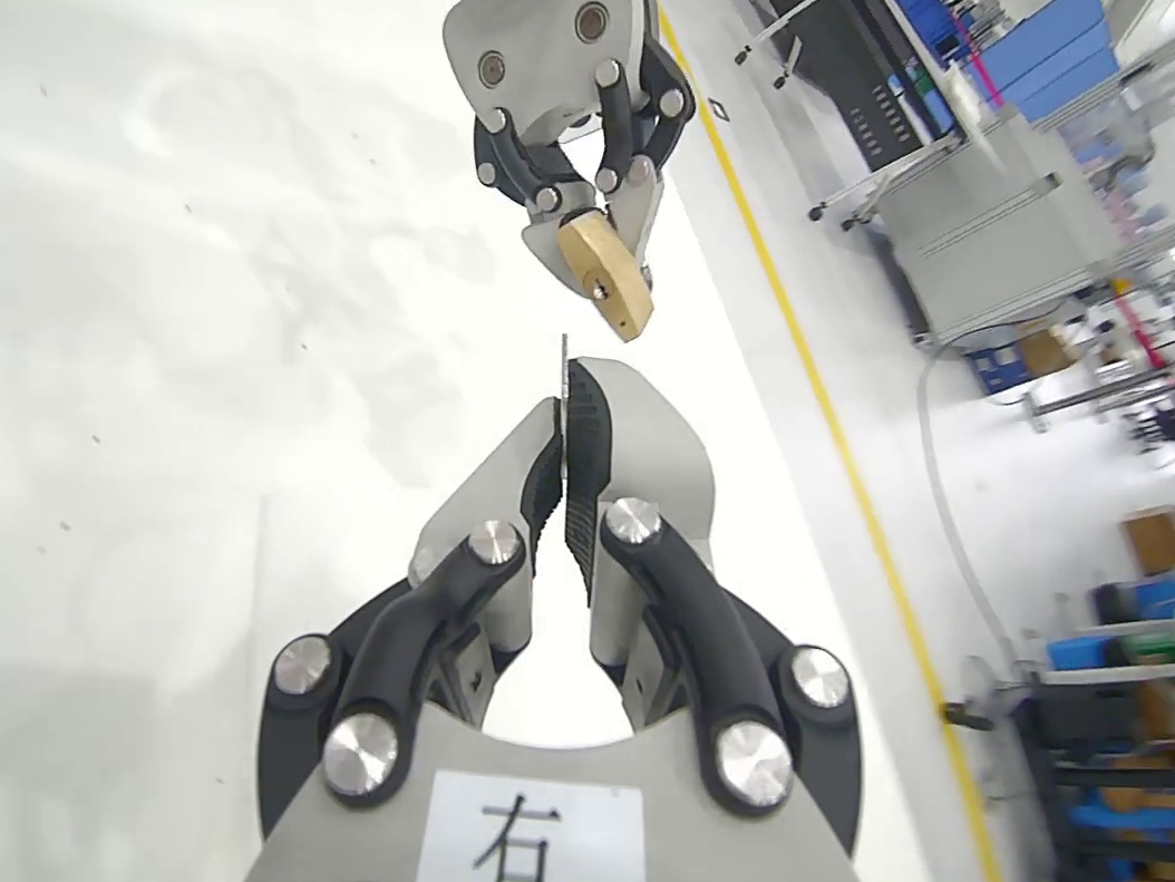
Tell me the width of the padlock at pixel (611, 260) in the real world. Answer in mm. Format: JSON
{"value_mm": 25}
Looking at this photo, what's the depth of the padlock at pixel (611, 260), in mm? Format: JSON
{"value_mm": 198}
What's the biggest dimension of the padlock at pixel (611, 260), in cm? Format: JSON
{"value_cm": 4.8}
